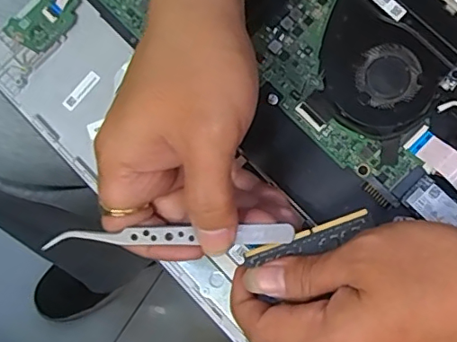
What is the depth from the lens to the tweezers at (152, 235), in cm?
25.5
